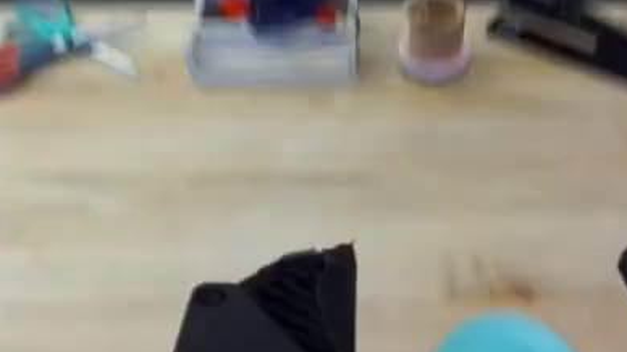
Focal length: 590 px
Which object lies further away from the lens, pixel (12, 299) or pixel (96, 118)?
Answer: pixel (96, 118)
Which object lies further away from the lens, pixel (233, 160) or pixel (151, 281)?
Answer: pixel (233, 160)
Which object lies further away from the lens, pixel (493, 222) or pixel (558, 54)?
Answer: pixel (558, 54)
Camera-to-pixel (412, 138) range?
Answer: 23.2 inches
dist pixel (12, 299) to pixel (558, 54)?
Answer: 23.3 inches
